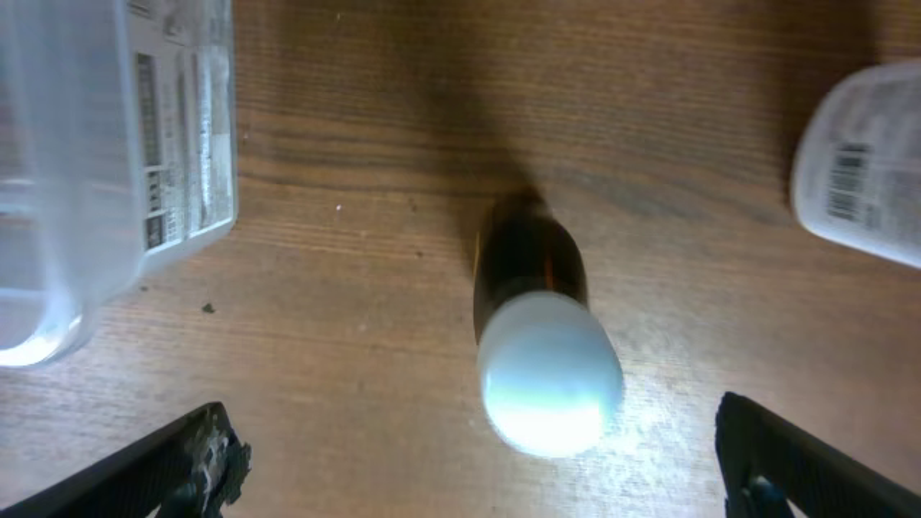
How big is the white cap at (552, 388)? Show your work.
Real span ≈ 3.4 cm
Opposite edges: (540, 292), (561, 456)
Apparent span = √((561 − 540)² + (456 − 292)²) = 165 px
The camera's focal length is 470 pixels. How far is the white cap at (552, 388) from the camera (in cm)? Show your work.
Depth = focal length × real span / apparent span = 470 × 3.4 / 165 = 9.7 cm
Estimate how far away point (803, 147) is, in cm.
17.8
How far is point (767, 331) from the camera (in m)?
0.205
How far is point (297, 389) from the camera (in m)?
0.225
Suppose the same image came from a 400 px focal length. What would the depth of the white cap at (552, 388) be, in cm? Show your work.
Depth = focal length × real span / apparent span = 400 × 3.4 / 165 = 8.2 cm
